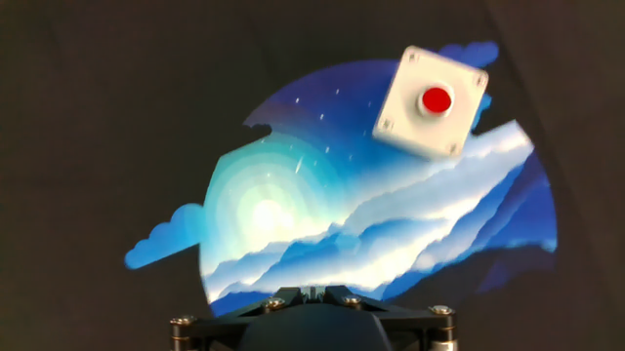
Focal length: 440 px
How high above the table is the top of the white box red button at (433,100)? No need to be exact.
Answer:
0.10 metres
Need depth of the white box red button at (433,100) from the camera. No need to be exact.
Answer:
0.36 metres
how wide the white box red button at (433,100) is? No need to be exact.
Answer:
0.07 metres
